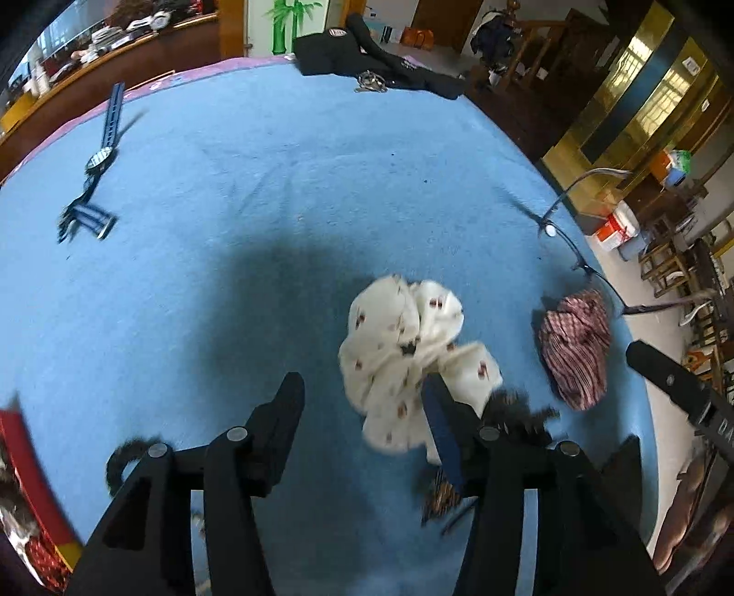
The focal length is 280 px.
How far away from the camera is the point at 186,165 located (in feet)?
0.62

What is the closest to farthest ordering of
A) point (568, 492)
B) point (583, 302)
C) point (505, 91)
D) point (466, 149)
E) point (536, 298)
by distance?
1. point (568, 492)
2. point (583, 302)
3. point (536, 298)
4. point (466, 149)
5. point (505, 91)

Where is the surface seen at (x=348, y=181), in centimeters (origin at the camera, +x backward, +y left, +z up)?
(-20.6, 1.3, 9.9)

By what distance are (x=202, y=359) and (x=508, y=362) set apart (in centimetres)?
19.1

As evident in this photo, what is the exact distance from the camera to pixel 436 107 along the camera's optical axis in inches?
11.53

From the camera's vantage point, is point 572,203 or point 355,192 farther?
point 572,203

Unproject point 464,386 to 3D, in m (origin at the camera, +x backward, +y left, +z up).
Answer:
(-0.124, -0.047, -0.037)

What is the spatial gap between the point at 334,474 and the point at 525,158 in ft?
1.29

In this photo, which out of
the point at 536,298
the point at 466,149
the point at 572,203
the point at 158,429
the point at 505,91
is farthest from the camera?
the point at 505,91

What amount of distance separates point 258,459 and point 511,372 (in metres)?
0.16

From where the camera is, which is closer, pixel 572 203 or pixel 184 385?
pixel 184 385

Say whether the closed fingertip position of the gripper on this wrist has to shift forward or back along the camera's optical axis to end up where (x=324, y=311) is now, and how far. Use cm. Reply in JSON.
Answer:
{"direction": "forward", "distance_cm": 3.2}

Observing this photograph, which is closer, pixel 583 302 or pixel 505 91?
pixel 583 302

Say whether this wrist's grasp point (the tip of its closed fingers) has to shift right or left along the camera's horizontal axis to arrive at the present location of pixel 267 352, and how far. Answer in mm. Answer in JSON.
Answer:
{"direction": "left", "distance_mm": 53}

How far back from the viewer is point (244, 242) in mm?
170

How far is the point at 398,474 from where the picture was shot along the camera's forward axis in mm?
133

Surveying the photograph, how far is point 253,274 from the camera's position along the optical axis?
163 millimetres

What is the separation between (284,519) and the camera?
0.11 metres

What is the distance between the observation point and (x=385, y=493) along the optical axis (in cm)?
12.8

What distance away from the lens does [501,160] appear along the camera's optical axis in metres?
0.27

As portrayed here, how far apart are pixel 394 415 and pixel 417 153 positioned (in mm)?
231

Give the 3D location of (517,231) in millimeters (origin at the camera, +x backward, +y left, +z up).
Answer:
(-222, -139, 69)

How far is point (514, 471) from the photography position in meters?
0.06

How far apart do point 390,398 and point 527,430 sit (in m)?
0.09

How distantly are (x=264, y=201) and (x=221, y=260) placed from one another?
55mm

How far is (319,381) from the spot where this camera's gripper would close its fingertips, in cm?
2.9

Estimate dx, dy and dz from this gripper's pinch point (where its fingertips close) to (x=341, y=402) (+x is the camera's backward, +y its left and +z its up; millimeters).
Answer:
(-14, 12, -16)
